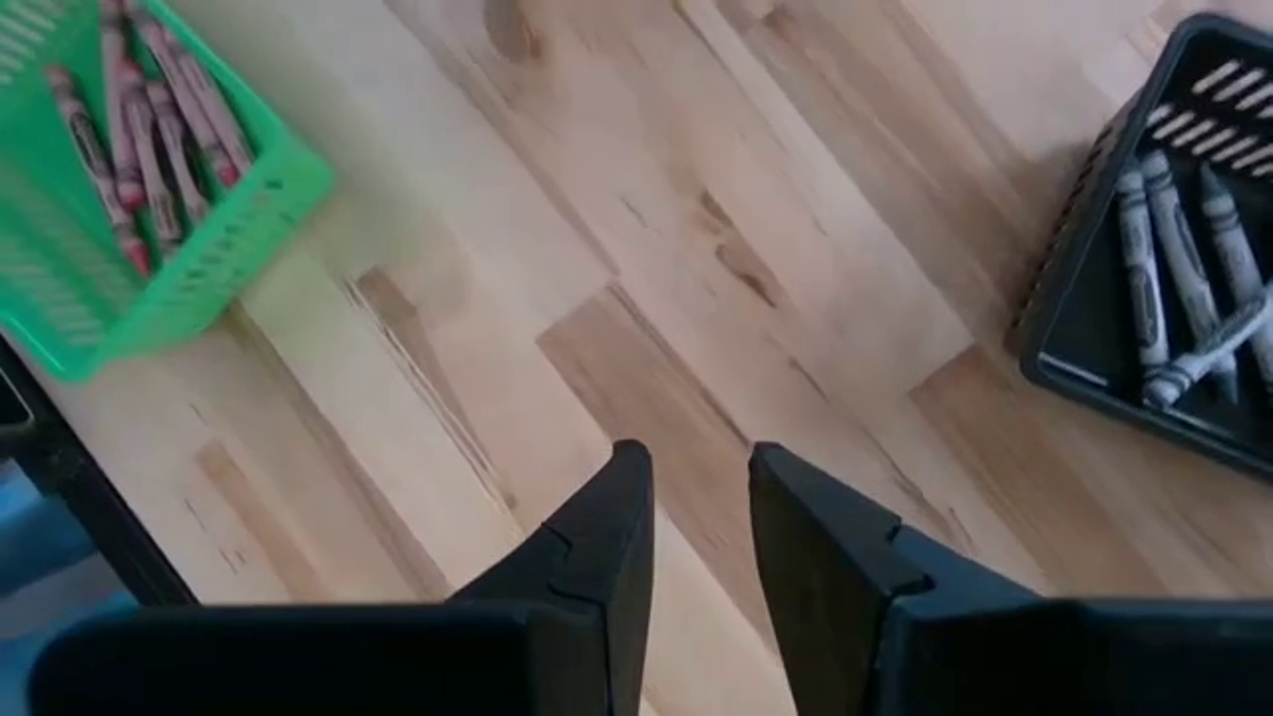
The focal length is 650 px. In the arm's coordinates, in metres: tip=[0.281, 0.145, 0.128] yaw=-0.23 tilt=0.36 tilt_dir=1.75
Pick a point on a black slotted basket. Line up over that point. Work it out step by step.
Black slotted basket: at (1200, 110)
Spot straight below the gripper: (731, 395)
Gap right in the picture ≈ 0.147 m
Gap up in the picture ≈ 0.094 m
Picture right, in the arm's axes = (cos(yaw), sin(yaw)) = (cos(-0.23), sin(-0.23)) = (0.974, -0.228)
Picture up, in the arm's axes = (-sin(yaw), cos(yaw)) = (0.228, 0.974)
Move = gap right × picture right + gap up × picture up = 0.147 × (0.974, -0.228) + 0.094 × (0.228, 0.974) = (0.165, 0.058) m
Target = tip + move = (0.281, 0.145) + (0.165, 0.058) = (0.446, 0.203) m
Distance to move = √(0.165² + 0.058²) = 0.175 m
Lined up to begin with (within 0.02 m)? 0.175 ≥ 0.02, so no
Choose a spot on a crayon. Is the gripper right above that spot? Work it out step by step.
Crayon: at (1164, 197)
Spot straight below the gripper: (731, 395)
Gap right in the picture ≈ 0.149 m
Gap up in the picture ≈ 0.071 m
Picture right, in the arm's axes = (cos(yaw), sin(yaw)) = (cos(-0.23), sin(-0.23)) = (0.974, -0.228)
Picture up, in the arm's axes = (-sin(yaw), cos(yaw)) = (0.228, 0.974)
Move = gap right × picture right + gap up × picture up = 0.149 × (0.974, -0.228) + 0.071 × (0.228, 0.974) = (0.161, 0.035) m
Target = tip + move = (0.281, 0.145) + (0.161, 0.035) = (0.442, 0.180) m
Distance to move = √(0.161² + 0.035²) = 0.165 m
Lined up (within 0.02 m)? 0.165 ≥ 0.02, so no
